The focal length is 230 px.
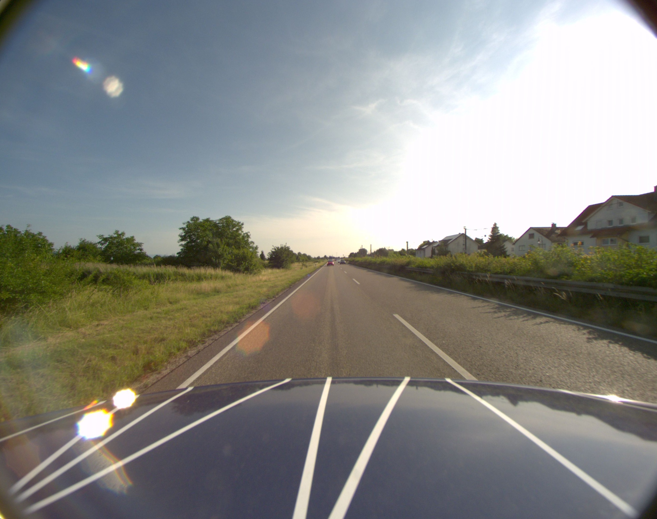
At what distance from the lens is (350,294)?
10.9 m

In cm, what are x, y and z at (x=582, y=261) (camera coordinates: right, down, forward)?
(856, -3, 780)

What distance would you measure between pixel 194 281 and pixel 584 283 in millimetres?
24858

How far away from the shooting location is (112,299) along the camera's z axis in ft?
31.1

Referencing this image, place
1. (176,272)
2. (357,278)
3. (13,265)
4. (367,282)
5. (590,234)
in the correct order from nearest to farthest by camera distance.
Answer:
(13,265) < (367,282) < (357,278) < (176,272) < (590,234)

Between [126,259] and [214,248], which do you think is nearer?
[214,248]

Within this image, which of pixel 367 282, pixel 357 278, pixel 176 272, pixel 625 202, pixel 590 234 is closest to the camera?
pixel 367 282

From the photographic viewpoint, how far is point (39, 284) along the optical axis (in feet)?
22.0

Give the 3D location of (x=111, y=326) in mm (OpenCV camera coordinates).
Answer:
(-6542, 1929, 6903)

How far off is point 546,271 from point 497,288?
1.88 metres

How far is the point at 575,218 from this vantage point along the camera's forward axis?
41594 millimetres

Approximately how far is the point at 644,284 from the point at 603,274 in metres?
1.58

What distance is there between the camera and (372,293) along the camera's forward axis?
1081 cm

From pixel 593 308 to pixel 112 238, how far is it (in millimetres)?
50166

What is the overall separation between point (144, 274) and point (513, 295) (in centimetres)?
2427

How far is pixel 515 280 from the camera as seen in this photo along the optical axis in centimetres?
800

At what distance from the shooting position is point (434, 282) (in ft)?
42.1

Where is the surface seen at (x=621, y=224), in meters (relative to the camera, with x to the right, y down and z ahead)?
(41.74, -5.32, 33.03)

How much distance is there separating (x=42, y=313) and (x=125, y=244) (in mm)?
38031

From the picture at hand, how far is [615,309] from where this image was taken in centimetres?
536

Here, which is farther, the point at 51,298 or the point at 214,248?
the point at 214,248

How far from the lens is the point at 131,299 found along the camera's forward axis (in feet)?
31.4
